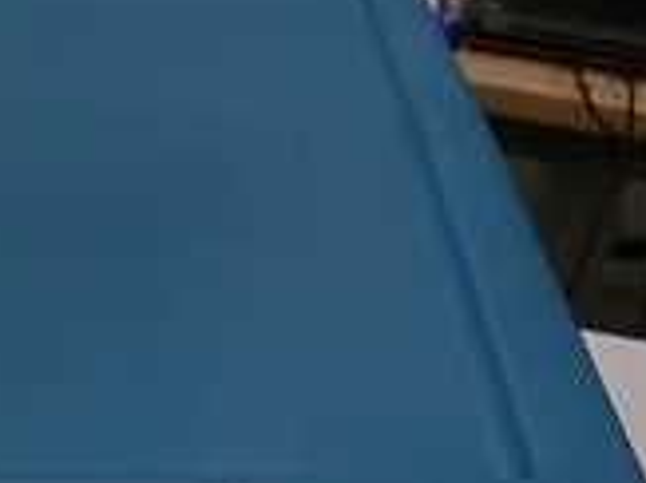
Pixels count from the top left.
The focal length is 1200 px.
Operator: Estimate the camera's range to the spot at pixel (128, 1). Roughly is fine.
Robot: around 48 centimetres
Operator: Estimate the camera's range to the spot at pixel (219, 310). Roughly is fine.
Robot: around 31 centimetres
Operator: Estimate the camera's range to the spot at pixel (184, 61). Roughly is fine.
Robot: around 44 centimetres
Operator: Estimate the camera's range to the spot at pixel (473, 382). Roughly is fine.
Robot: around 29 centimetres
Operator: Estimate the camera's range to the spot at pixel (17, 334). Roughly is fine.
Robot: around 29 centimetres
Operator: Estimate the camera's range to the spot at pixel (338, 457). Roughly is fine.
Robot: around 26 centimetres
